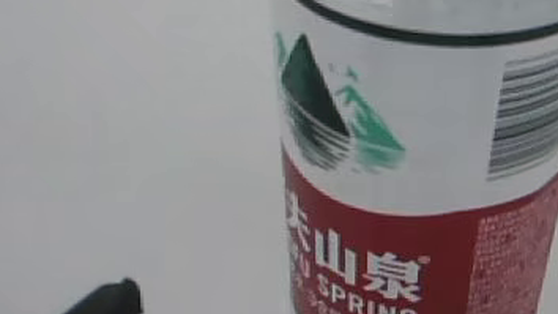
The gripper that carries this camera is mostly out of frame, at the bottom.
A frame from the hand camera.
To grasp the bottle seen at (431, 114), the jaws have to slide right.
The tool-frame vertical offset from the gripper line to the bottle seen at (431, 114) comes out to 2.5 centimetres up.
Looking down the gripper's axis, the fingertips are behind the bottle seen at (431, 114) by 2.0 centimetres.
